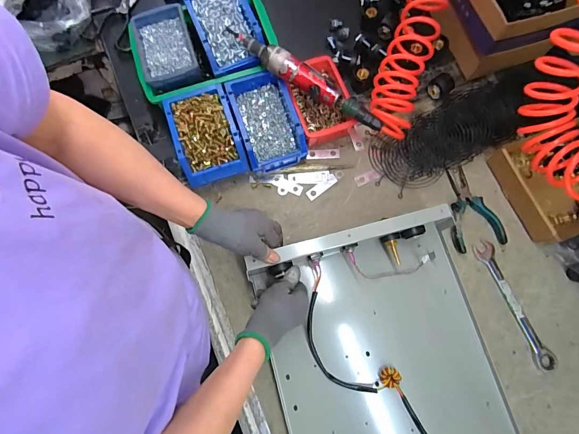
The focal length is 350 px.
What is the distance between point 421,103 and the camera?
26.66 inches

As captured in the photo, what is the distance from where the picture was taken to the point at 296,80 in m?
0.579

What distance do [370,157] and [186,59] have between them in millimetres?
371

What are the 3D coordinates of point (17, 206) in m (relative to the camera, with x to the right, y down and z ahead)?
(-0.171, -0.007, 0.221)

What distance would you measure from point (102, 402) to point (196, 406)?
0.552 ft

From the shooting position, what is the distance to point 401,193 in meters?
0.629

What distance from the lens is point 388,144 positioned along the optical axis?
646mm

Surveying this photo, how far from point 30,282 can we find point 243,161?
42.0 cm

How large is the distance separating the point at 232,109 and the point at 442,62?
1.398 ft

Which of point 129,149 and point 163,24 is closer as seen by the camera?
point 129,149

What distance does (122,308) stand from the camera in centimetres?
28.2

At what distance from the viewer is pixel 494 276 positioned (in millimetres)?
592

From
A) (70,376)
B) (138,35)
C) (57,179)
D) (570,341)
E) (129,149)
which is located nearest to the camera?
(70,376)

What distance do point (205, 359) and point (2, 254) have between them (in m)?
0.322

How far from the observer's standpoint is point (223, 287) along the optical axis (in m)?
0.596

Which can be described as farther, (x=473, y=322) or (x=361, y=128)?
(x=361, y=128)

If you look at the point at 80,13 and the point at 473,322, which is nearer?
the point at 473,322

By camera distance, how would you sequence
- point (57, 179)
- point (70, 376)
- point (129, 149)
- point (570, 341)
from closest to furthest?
1. point (70, 376)
2. point (57, 179)
3. point (129, 149)
4. point (570, 341)

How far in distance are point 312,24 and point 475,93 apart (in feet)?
1.145

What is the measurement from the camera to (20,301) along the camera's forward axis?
0.207 m

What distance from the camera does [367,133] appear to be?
2.165ft

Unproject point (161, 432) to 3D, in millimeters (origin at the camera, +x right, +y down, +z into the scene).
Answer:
(-132, 222, 363)

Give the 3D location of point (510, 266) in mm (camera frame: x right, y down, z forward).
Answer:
(371, 82, 592)
